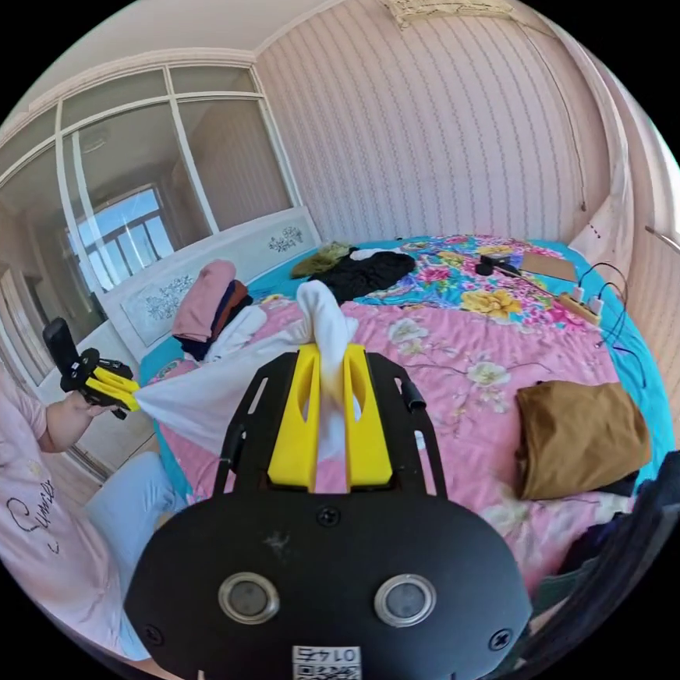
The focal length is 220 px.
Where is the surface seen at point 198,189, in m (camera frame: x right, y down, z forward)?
(-1.082, -1.183, 1.247)

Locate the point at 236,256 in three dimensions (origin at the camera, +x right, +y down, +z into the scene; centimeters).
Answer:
(-83.1, -67.8, 158.5)

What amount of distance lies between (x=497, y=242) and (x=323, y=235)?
1.680 meters

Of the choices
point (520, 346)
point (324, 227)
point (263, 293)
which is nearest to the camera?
point (520, 346)

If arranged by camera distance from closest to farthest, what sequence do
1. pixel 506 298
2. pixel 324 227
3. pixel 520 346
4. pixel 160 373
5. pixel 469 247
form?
pixel 520 346, pixel 506 298, pixel 160 373, pixel 469 247, pixel 324 227

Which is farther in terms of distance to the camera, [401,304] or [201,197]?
[201,197]

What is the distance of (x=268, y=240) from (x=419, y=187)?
1.356m

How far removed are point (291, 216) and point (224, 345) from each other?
1656mm

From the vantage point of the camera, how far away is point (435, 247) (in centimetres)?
134.0

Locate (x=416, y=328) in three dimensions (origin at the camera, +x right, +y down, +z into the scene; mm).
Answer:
(237, -36, 659)

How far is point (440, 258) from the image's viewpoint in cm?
115.1

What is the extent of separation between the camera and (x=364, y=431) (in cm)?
7.1

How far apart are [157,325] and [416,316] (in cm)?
158.6

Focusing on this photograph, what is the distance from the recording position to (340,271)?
126.2cm

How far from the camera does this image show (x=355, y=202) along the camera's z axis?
1.800 m

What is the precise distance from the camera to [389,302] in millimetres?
891

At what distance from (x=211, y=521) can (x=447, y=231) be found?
6.499ft

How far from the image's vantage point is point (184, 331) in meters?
0.722

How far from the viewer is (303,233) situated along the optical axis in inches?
80.68

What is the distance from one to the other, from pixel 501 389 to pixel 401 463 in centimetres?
49.6

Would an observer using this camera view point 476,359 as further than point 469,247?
No

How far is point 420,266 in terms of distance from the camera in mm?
1115
